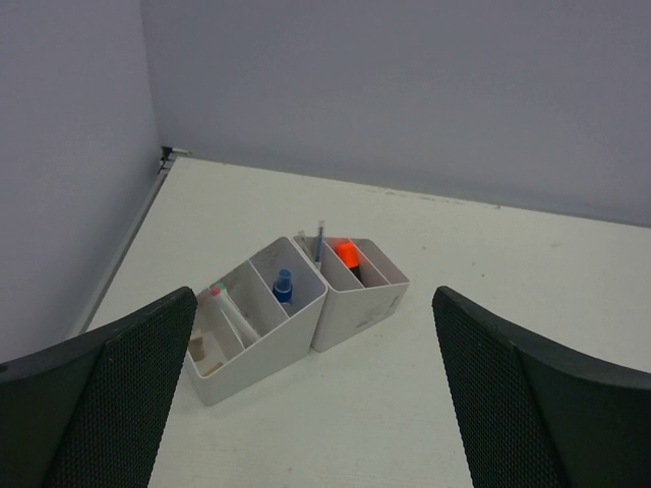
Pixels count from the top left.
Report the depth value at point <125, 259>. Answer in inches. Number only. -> 22.4
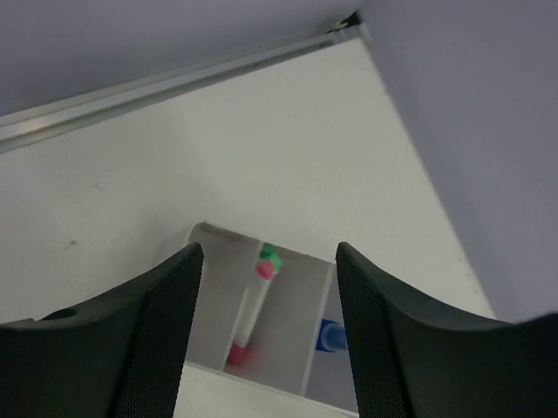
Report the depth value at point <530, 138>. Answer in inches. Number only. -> 17.7
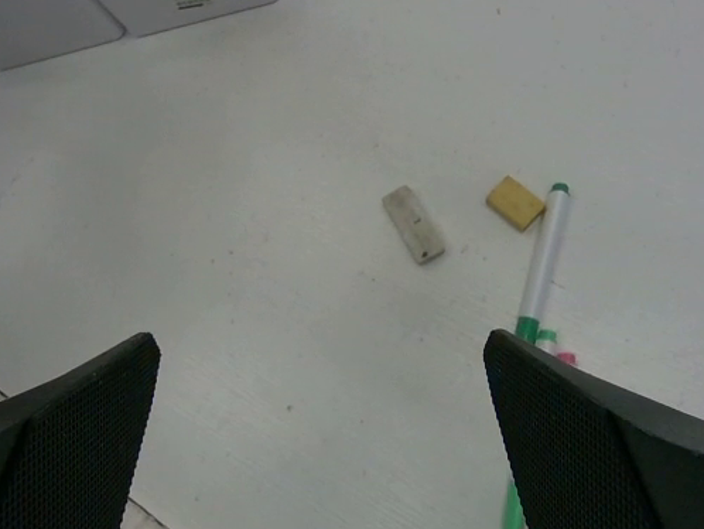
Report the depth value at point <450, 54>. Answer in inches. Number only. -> 16.5
